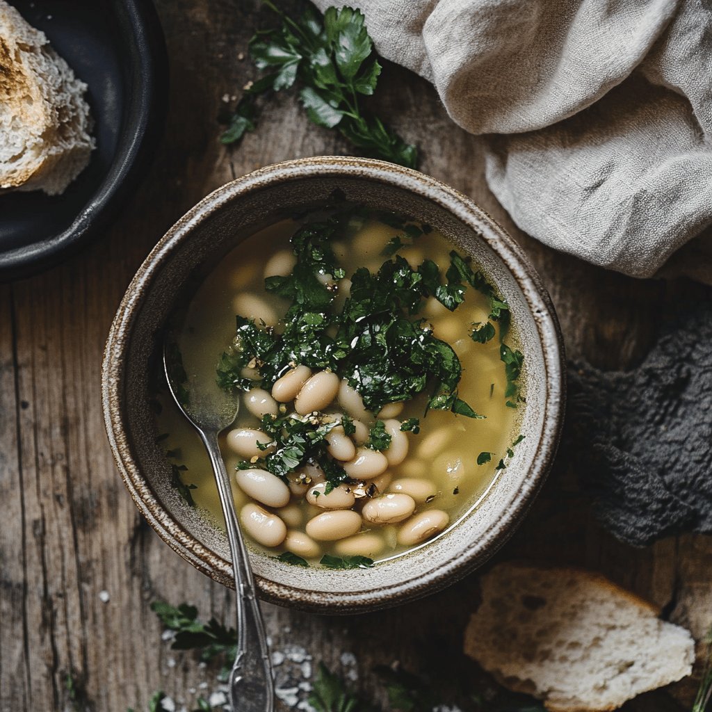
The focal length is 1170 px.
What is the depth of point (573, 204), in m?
0.381
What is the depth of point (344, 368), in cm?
38.7
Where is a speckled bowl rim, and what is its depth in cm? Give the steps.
Location: (468, 220)
Endpoints: (119, 466), (551, 302)
Size in pixels = sqrt((551 - 119)**2 + (466 - 302)**2) = 462 px
Physical size ~ 14.1 cm
Distance from the camera = focal length * physical size / size in pixels = 1170 * 14.1 / 462 = 35.7 cm
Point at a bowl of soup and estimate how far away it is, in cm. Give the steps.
Location: (341, 381)
Endpoints: (145, 263), (530, 498)
Size in pixels = sqrt((530 - 145)**2 + (498 - 263)**2) = 451 px
Physical size ~ 14.8 cm
Distance from the camera = focal length * physical size / size in pixels = 1170 * 14.8 / 451 = 38.4 cm
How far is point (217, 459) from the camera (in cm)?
38.3
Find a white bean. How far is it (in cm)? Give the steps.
Location: (334, 525)
Endpoints: (306, 530), (361, 520)
Size in pixels = sqrt((361 - 306)**2 + (530 - 520)**2) = 56 px
Physical size ~ 1.8 cm
Distance from the camera = focal length * physical size / size in pixels = 1170 * 1.8 / 56 = 37.6 cm
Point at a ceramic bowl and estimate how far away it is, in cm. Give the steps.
Location: (224, 235)
Endpoints: (138, 270), (537, 491)
Size in pixels = sqrt((537 - 138)**2 + (491 - 270)**2) = 456 px
Physical size ~ 14.2 cm
Distance from the camera = focal length * physical size / size in pixels = 1170 * 14.2 / 456 = 36.4 cm
